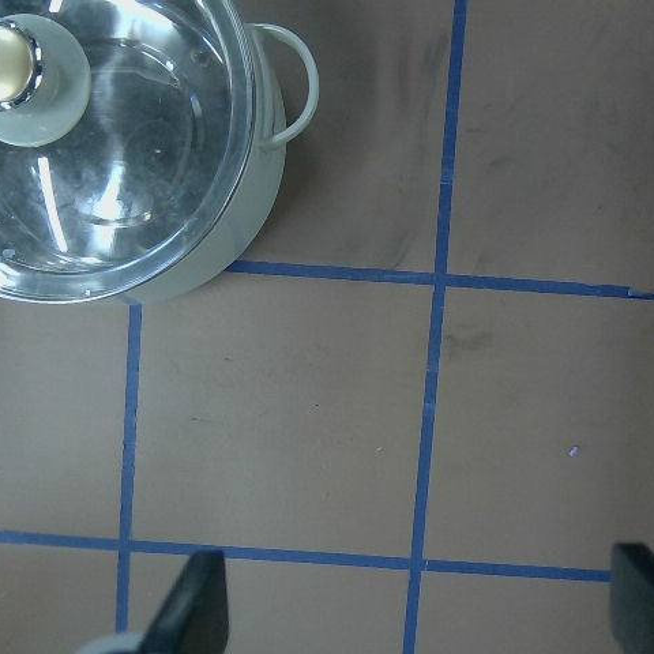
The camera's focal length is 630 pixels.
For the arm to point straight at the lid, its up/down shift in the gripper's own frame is 0.170 m up.
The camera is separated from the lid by 0.400 m.
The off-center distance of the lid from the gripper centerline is 0.160 m to the left.
